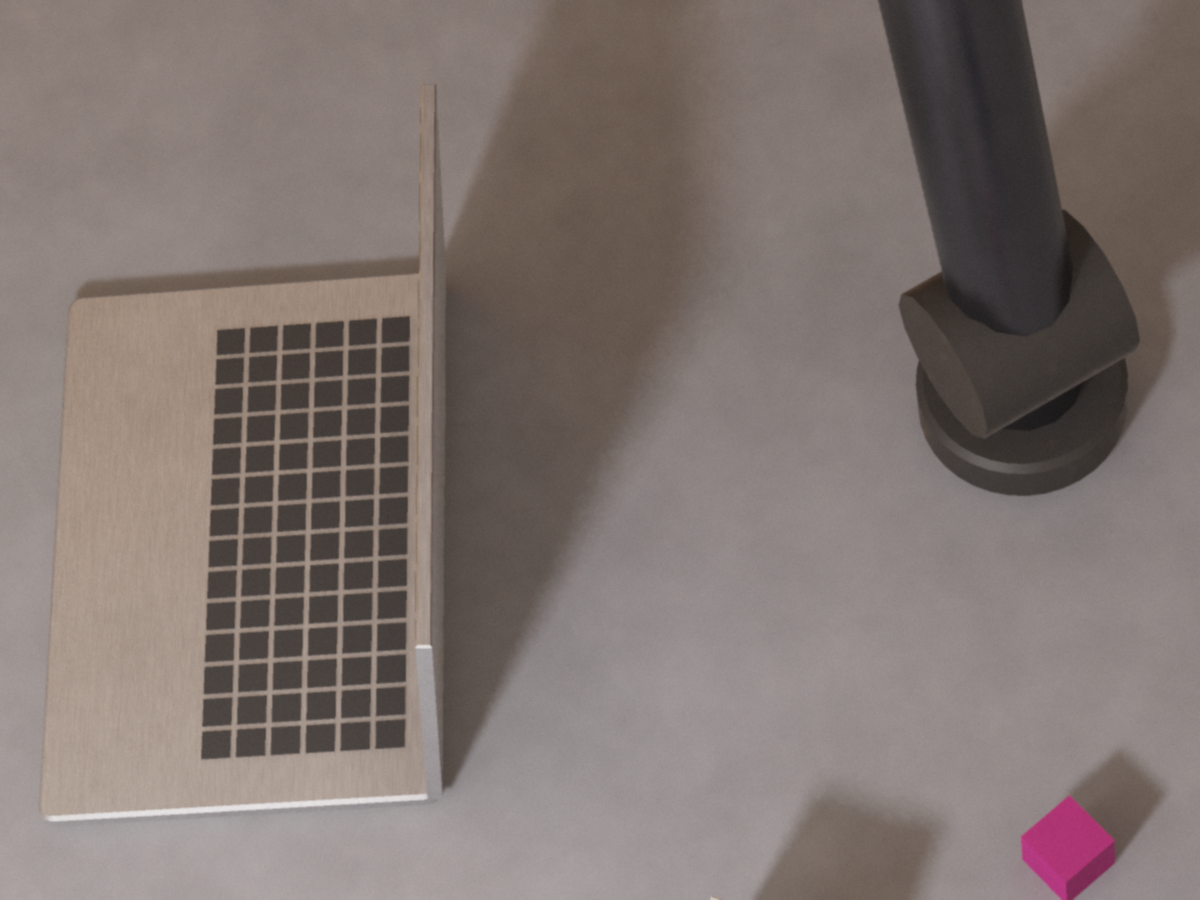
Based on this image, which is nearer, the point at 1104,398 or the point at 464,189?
the point at 1104,398

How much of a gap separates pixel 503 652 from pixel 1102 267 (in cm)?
38.5

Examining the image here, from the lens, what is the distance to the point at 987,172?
1.825 m

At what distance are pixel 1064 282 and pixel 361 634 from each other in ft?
1.401

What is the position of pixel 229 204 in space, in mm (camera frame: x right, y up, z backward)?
(-216, 143, -2178)

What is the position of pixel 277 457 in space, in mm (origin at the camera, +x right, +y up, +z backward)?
(-180, -4, -2084)

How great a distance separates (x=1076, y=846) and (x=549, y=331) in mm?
437

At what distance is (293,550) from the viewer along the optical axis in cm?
205.6

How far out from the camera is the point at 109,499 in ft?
6.842

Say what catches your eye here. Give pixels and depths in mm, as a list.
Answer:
- laptop (252, 546): 2060 mm

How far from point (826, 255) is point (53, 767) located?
517 mm

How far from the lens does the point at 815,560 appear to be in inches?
79.85

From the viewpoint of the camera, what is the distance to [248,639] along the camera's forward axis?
2.035 meters

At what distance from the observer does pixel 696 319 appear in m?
2.105

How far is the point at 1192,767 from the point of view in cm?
194.8

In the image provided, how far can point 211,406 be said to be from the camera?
2104 mm

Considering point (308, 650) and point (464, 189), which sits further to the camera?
point (464, 189)
